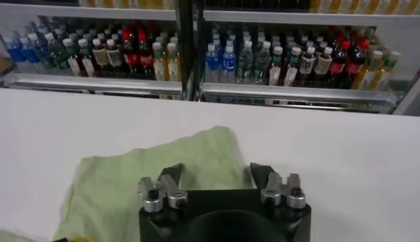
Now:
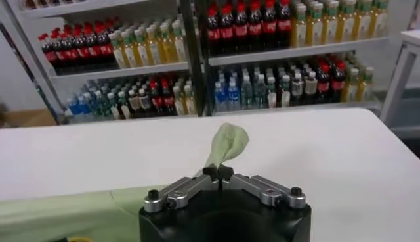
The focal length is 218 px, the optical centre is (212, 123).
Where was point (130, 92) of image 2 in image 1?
[94, 41]
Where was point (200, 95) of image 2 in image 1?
[187, 57]
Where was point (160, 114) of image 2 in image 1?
[134, 76]
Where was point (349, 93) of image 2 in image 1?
[364, 80]
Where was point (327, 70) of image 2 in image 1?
[347, 48]
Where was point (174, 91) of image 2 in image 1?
[154, 48]
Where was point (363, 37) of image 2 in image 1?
[401, 12]
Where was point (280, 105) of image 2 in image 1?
[282, 83]
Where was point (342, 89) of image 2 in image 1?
[358, 73]
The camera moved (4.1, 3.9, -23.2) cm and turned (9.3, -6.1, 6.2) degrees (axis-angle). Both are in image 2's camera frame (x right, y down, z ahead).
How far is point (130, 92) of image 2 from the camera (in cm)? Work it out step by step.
Same point in image 1: (94, 41)
Lens distortion: small
With the camera's turn undone = (94, 41) rotated by (-9.3, 6.1, -6.2) degrees = (121, 93)
Parallax in x = 121 - 130 = -9 px, too small to triangulate
Depth ≈ 134.8 cm
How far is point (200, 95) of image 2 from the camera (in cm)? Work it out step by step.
Same point in image 1: (187, 57)
Lens distortion: small
With the camera's turn undone = (187, 57) rotated by (-9.3, 6.1, -6.2) degrees = (206, 96)
Parallax in x = 206 - 200 = 6 px, too small to triangulate
Depth ≈ 123.6 cm
